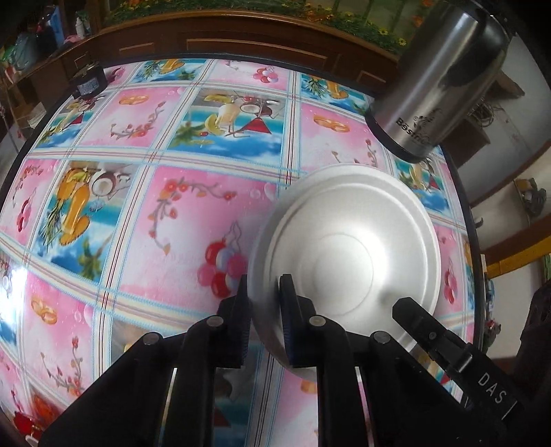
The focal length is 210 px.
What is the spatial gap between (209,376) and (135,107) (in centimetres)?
31.7

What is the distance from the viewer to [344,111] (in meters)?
0.278

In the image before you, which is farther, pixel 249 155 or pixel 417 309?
pixel 249 155

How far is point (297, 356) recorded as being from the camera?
0.209 ft

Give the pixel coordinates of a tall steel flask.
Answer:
(437,86)

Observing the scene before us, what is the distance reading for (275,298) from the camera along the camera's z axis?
106 mm

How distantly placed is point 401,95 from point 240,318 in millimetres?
311

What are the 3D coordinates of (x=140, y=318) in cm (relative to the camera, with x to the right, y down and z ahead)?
(-10.1, 7.5, 13.9)

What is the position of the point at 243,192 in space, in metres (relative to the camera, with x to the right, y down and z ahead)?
(-0.020, -0.031, 0.195)

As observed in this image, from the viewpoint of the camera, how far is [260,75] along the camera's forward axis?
27.9 cm

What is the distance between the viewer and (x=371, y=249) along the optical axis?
0.475ft

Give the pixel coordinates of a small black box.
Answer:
(87, 80)

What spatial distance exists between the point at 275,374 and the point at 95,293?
0.168 meters

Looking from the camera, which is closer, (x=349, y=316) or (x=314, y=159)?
(x=349, y=316)

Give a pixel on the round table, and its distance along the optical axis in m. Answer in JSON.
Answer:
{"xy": [137, 206], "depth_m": 0.173}

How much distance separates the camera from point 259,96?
10.03 inches

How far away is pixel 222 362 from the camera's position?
0.210 feet

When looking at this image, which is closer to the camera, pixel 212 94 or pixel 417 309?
pixel 417 309

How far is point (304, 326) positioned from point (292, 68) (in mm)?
397

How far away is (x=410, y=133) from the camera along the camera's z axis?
222 mm

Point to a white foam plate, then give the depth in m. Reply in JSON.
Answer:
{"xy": [348, 254], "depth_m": 0.144}
